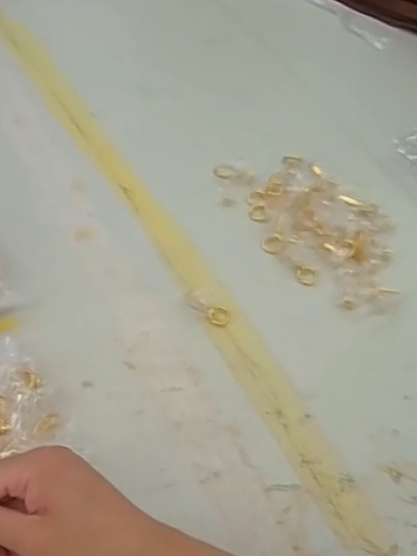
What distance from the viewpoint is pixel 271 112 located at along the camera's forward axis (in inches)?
33.51

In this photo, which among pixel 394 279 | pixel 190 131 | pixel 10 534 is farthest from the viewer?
pixel 190 131

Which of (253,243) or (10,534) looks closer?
(10,534)

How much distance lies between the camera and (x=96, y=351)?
1.786 ft

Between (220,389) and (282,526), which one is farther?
(220,389)

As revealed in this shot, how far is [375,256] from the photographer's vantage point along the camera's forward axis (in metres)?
0.640

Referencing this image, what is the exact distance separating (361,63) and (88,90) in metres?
0.403

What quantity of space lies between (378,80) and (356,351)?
482mm

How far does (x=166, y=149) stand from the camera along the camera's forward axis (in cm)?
75.8

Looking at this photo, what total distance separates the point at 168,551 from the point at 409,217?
19.68 inches

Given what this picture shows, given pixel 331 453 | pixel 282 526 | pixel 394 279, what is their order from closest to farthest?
pixel 282 526 → pixel 331 453 → pixel 394 279

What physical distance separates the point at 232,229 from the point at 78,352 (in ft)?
0.771

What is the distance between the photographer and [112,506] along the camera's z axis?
32.3 centimetres

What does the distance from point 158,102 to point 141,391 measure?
1.506 ft

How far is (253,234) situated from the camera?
2.170ft

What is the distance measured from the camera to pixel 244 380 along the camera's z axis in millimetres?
541

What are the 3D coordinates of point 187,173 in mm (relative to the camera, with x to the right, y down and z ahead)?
(-28, -121, 727)

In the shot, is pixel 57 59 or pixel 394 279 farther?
pixel 57 59

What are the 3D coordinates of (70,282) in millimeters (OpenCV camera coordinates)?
(-145, 9, 591)

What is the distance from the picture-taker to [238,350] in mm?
564

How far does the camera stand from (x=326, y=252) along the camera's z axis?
0.629 m

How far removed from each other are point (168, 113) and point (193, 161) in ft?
0.349

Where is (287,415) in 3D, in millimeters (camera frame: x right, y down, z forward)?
(74, 132, 519)
